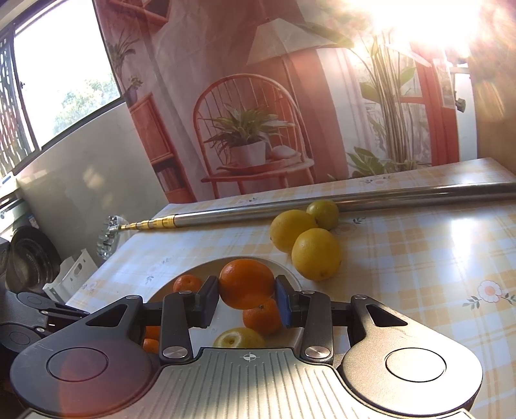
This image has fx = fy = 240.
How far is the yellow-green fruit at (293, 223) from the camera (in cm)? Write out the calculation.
Physical size ≈ 5.7 cm
Edges: (273, 243), (306, 212)
Size in pixels = √((306 − 273)² + (243 − 212)²) = 45 px
Distance = focal length × physical size / size in pixels = 240 × 5.7 / 45 = 30.4 cm
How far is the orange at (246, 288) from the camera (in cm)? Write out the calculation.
Physical size ≈ 3.1 cm
Edges: (246, 259), (246, 309)
Size in pixels = 309 − 259 = 50 px
Distance = focal length × physical size / size in pixels = 240 × 3.1 / 50 = 14.9 cm
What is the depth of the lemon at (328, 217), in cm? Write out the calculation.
Physical size ≈ 4.6 cm
Edges: (315, 201), (336, 226)
Size in pixels = √((336 − 315)² + (226 − 201)²) = 33 px
Distance = focal length × physical size / size in pixels = 240 × 4.6 / 33 = 33.5 cm
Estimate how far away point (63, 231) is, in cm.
117.6
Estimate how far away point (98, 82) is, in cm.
110.3
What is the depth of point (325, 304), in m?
0.089
